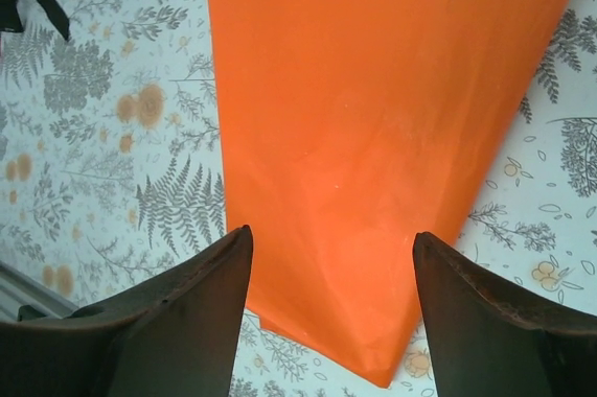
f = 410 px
Prompt: The orange paper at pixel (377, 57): left or right of the hand?
Response: right

Prompt: Estimate the camera's range to the orange paper. Give it in cm. Leave out the unit.
Response: 25.1

